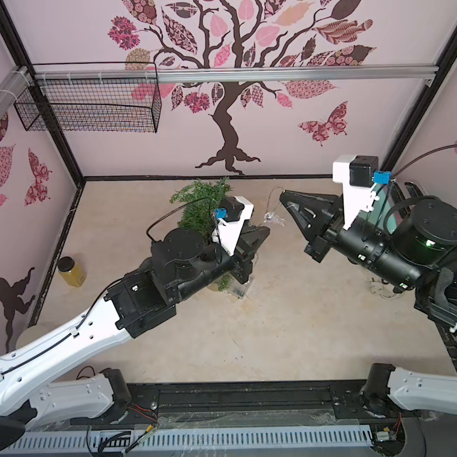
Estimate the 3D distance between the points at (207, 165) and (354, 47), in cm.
61.9
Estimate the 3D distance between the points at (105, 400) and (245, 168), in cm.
88.8
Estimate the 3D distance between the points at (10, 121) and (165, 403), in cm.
83.0
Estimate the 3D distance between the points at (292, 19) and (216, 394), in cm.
97.9
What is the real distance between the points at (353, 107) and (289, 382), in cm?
88.0
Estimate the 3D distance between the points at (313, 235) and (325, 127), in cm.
78.7
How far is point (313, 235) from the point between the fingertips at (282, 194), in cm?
7.7
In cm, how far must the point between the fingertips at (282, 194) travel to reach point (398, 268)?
18.3
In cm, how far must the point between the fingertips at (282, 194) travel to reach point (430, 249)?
20.6
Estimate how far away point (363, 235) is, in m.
0.419
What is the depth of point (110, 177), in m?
1.274
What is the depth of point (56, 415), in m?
0.530
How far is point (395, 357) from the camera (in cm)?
81.4
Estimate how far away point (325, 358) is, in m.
0.824
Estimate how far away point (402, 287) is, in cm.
40.6
